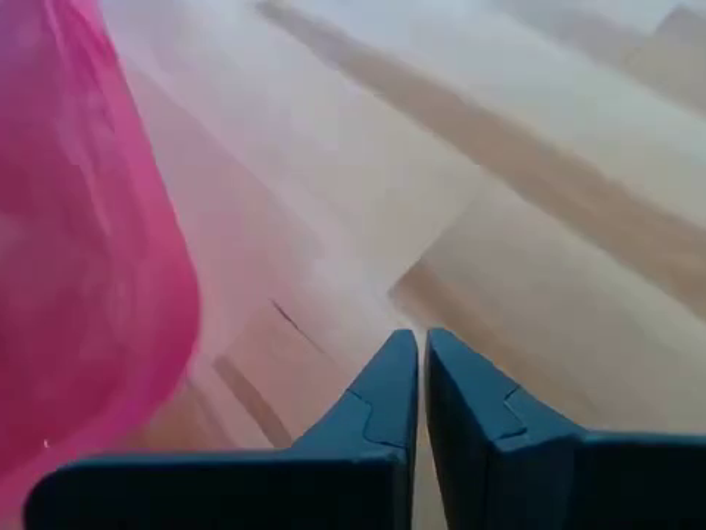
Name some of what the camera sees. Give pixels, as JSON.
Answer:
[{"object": "lid", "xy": [24, 265]}]

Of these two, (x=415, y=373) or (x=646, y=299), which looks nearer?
(x=415, y=373)

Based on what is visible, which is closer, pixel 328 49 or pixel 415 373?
pixel 415 373

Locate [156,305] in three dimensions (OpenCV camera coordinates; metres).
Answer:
(-0.059, 0.012, 0.147)

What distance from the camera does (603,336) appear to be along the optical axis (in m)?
0.110

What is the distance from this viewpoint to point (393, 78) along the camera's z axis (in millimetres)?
155

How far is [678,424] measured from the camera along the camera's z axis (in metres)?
0.099

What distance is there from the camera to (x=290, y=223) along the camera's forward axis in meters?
0.147

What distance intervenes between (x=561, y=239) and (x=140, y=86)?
16.6 cm

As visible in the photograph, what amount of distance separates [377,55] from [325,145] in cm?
3.7

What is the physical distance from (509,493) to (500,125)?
11.0cm

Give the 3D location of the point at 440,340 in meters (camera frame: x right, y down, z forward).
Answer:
(0.018, 0.015, 0.096)

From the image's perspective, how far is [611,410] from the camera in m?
0.104

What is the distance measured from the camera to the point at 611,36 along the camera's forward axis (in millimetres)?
136

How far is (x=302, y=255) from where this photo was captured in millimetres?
142

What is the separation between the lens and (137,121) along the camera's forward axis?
183mm

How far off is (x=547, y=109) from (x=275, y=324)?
0.099 meters

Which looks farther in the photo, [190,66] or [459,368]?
[190,66]
